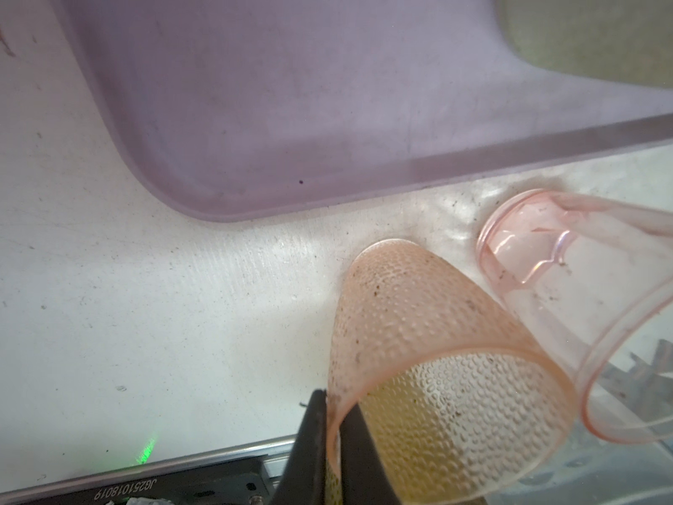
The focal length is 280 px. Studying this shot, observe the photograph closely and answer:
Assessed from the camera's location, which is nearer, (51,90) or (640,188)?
(51,90)

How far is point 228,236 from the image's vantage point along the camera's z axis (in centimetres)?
13.2

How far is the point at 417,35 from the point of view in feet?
0.334

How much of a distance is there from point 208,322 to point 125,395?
0.256 ft

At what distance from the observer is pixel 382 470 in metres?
0.064

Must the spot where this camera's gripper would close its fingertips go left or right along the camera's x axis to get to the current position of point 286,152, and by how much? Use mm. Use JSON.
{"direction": "left", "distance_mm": 18}

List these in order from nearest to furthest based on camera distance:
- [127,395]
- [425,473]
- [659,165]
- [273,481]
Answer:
[425,473]
[659,165]
[127,395]
[273,481]

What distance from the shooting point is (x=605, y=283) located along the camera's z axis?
0.085 metres

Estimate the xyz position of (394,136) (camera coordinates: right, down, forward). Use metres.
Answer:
(0.024, -0.045, 0.117)

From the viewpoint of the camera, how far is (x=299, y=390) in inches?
7.37

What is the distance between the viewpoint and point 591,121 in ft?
0.403

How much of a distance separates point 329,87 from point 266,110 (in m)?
0.025

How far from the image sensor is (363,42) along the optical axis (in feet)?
0.331

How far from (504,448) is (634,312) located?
0.203 ft

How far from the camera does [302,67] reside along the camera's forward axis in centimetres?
10.2

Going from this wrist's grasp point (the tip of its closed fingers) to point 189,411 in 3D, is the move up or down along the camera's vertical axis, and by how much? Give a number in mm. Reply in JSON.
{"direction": "down", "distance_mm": 48}

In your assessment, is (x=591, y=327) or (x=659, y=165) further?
(x=659, y=165)

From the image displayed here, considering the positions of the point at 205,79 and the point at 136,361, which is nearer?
the point at 205,79

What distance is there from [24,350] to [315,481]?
0.185m

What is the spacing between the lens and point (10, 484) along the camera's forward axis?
7.85 inches

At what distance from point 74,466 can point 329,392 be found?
0.238m

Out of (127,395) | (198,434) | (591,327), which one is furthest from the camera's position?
(198,434)

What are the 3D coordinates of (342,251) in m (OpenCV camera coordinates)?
(0.003, -0.001, 0.143)

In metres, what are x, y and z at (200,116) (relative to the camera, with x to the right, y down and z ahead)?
(-0.052, -0.048, 0.106)

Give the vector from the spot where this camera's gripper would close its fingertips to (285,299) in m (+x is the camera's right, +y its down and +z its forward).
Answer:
(-0.025, -0.026, 0.058)

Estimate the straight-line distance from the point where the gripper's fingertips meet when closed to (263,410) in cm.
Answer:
11.9

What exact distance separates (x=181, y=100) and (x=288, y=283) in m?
0.087
